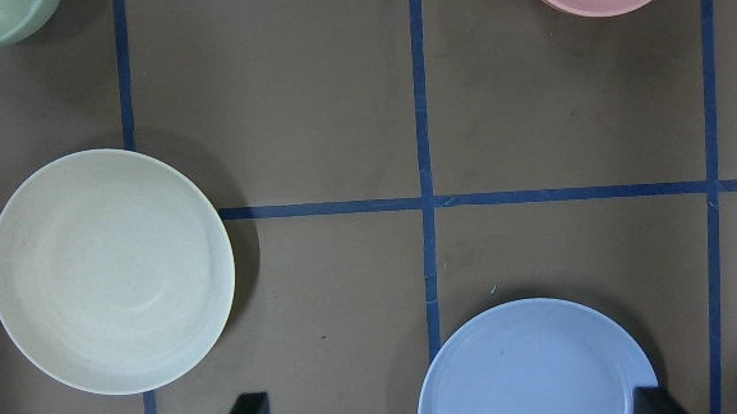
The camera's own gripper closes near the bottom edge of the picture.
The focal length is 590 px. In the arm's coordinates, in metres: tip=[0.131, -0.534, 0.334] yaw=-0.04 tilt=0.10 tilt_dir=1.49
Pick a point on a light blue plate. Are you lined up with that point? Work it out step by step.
Light blue plate: pixel (539, 395)
Going straight down, the gripper lands at: (420, 259)
Offset right in the picture ≈ 0.099 m
Offset up in the picture ≈ -0.119 m
Picture right, in the arm's axes = (cos(yaw), sin(yaw)) = (cos(-0.04), sin(-0.04)) = (0.999, -0.040)
Picture up, in the arm's axes = (-sin(yaw), cos(yaw)) = (0.040, 0.999)
Move = offset right * picture right + offset up * picture up = 0.099 * (0.999, -0.040) + (-0.119) * (0.040, 0.999) = (0.094, -0.123) m
Goal = tip + move = (0.131, -0.534) + (0.094, -0.123) = (0.225, -0.657) m
Distance to move = sqrt(0.094^2 + (-0.123)^2) = 0.155 m
Lined up (within 0.02 m)? 0.155 >= 0.02, so no
